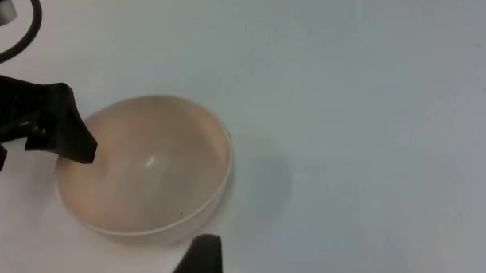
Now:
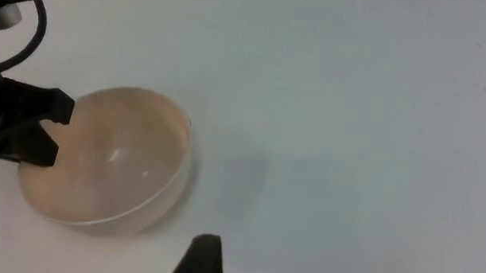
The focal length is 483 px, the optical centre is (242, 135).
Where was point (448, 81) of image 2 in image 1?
[447, 81]
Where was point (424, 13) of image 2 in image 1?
[424, 14]
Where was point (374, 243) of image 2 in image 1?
[373, 244]
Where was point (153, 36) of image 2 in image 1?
[152, 36]
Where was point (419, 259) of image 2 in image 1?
[418, 260]
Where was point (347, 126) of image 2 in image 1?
[346, 127]
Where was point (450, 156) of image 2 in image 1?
[450, 156]
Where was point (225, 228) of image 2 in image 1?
[224, 228]
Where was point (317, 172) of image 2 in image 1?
[316, 172]
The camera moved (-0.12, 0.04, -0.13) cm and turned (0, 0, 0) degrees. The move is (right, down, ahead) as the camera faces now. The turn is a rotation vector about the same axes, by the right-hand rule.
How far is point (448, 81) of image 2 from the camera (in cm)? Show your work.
In image 1: (447, 81)
Lens distortion: small
With the camera's turn undone = (447, 81) rotated by (0, 0, 0) degrees = (447, 81)
Parallax in x = 447 - 448 = -1 px, too small to triangulate
Depth by eye ≈ 53.9 cm
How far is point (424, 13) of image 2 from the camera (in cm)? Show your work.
In image 1: (424, 14)
Lens distortion: small
With the camera's turn undone = (424, 14) rotated by (0, 0, 0) degrees = (424, 14)
Parallax in y = 14 - 13 = 1 px, too small to triangulate
Depth by eye ≈ 61.9 cm
